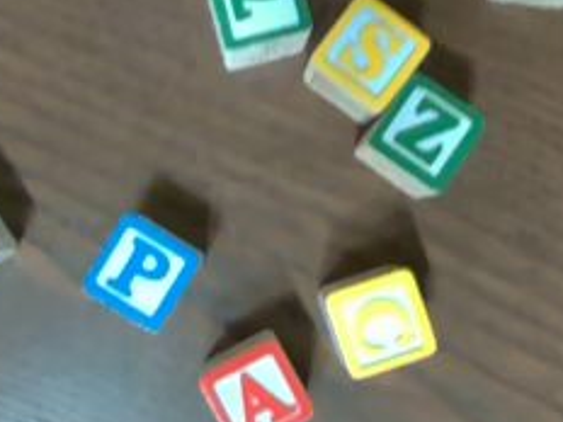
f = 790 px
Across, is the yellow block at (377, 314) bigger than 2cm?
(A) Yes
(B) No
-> (A)
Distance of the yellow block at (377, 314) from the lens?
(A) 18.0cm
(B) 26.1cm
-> (B)
